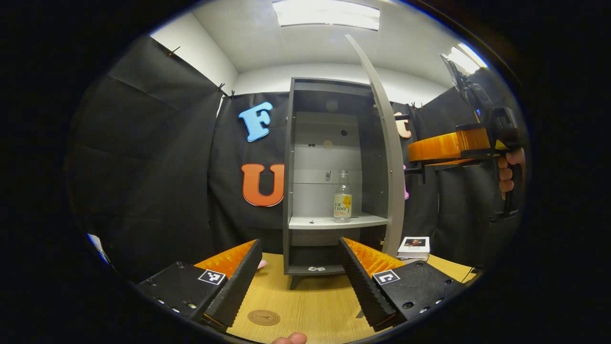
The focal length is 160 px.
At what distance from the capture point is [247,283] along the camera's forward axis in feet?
0.28

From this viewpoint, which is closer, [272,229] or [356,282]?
[356,282]

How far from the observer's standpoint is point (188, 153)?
30.05 inches

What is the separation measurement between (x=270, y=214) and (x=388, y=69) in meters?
2.46

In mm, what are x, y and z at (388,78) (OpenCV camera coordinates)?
(1118, -1406, 1419)

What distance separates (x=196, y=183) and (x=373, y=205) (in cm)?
100.8

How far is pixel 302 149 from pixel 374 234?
21.90 inches

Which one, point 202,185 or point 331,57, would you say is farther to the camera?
point 331,57

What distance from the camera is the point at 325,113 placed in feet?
2.60

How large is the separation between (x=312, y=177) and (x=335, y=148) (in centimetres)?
20.8

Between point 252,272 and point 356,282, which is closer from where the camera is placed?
point 356,282

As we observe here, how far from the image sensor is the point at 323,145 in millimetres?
771

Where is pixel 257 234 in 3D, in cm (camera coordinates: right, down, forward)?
(-29.6, 45.1, 87.0)

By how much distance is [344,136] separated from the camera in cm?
77.8

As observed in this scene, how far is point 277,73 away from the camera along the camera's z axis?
5.421ft

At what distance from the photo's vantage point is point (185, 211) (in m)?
0.70

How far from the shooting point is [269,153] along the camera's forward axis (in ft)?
3.20

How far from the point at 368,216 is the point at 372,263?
0.50 m

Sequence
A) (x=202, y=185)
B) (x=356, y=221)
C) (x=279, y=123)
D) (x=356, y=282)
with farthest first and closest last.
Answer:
1. (x=279, y=123)
2. (x=202, y=185)
3. (x=356, y=221)
4. (x=356, y=282)

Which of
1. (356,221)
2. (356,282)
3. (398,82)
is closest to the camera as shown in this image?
(356,282)

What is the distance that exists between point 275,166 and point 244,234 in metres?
0.55

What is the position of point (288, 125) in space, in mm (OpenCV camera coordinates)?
(-49, -174, 481)

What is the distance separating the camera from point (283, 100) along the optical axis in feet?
3.60
